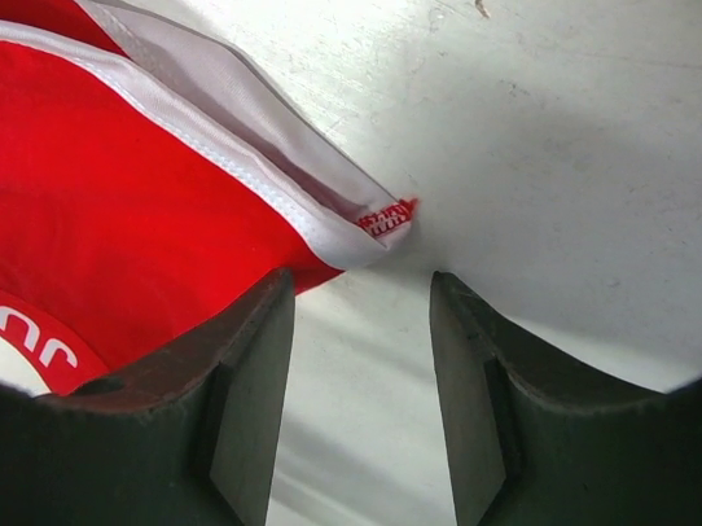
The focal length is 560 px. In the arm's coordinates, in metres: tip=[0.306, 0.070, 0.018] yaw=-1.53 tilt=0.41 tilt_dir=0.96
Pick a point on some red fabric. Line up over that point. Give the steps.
Red fabric: pixel (99, 227)
Going straight down, the gripper lands at: (369, 265)
Offset right in the picture ≈ -0.090 m
Offset up in the picture ≈ -0.006 m, after correcting for the viewing angle (in raw pixels, the point is above the landing spot)
Picture right, in the arm's axes = (cos(yaw), sin(yaw)) = (cos(-1.53), sin(-1.53)) = (0.041, -0.999)
Picture up, in the arm's axes = (-sin(yaw), cos(yaw)) = (0.999, 0.041)
Move = offset right × picture right + offset up × picture up = -0.090 × (0.041, -0.999) + (-0.006) × (0.999, 0.041) = (-0.010, 0.090) m
Goal = tip + move = (0.306, 0.070) + (-0.010, 0.090) = (0.296, 0.160) m
Distance to move = √((-0.010)² + 0.090²) = 0.091 m
Lined up to begin with (within 0.02 m)? 0.091 ≥ 0.02, so no
